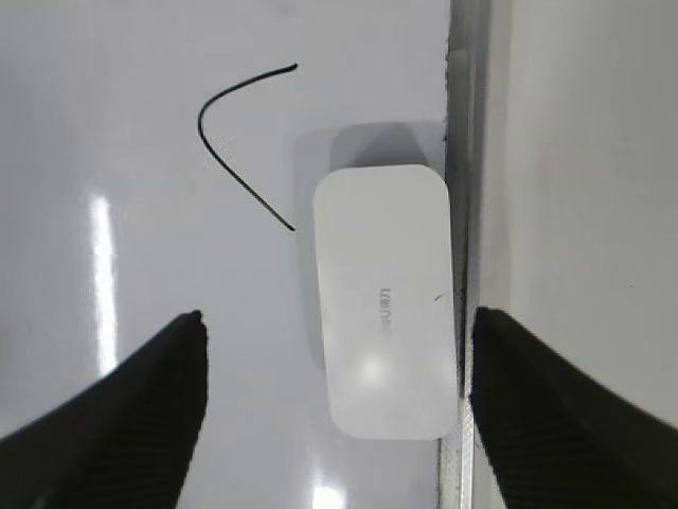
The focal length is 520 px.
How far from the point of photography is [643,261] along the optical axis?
256 mm

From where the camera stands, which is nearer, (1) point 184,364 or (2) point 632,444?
(2) point 632,444

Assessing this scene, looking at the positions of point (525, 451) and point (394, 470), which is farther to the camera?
point (394, 470)

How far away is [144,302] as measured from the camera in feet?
0.96

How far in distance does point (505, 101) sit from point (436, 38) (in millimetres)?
44

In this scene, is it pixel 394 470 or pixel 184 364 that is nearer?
pixel 184 364

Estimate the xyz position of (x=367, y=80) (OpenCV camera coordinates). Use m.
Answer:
(0.012, -0.075, 0.253)

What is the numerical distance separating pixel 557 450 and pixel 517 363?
0.056 feet

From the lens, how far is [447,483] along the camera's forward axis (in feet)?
0.93

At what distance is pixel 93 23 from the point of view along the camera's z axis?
10.57 inches

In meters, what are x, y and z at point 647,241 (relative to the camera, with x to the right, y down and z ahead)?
(0.148, 0.003, 0.254)

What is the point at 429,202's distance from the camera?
0.786 ft

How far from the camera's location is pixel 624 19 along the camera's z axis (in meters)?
0.24

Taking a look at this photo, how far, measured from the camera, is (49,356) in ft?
1.01

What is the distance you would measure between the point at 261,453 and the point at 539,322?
17.0 centimetres

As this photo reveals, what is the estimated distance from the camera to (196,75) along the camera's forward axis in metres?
0.27

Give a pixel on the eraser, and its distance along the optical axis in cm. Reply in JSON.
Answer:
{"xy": [387, 302], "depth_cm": 25.3}

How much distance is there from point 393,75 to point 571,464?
20.8cm
